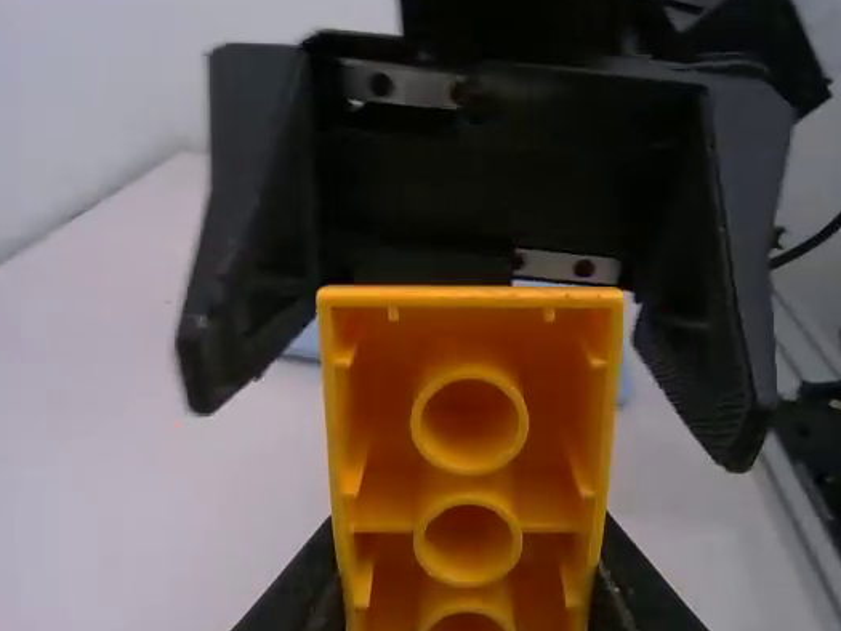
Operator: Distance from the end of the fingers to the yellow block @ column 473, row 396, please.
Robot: Roughly 2.9 cm.
